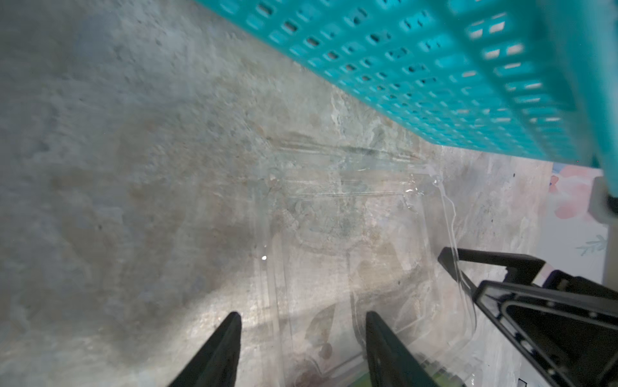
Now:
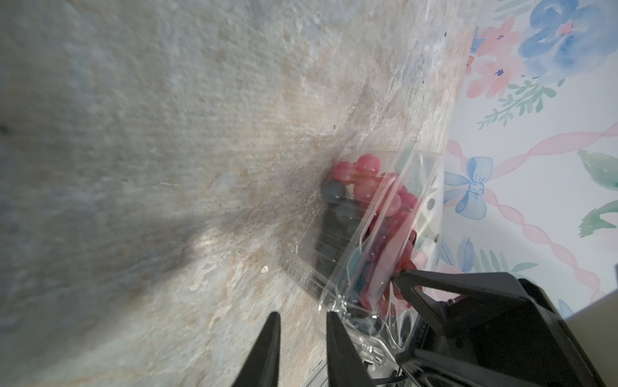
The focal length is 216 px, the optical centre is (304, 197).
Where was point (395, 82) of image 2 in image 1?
[459, 231]
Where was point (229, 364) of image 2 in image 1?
out of view
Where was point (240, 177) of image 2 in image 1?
[321, 336]
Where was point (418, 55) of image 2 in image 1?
[483, 202]
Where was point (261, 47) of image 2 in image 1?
[347, 245]
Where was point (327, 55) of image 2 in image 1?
[395, 233]
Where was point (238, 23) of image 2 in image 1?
[335, 237]
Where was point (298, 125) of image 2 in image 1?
[368, 289]
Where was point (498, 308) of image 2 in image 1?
moved
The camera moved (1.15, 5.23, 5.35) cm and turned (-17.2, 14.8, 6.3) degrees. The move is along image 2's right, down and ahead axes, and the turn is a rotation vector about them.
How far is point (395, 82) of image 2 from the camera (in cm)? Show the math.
In image 1: (459, 231)
Lens distortion: small, but non-square pixels can throw off triangulation
Depth by eye ≈ 22.4 cm
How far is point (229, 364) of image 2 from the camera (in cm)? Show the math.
In image 1: out of view, so can't triangulate
Depth by eye ≈ 14.0 cm
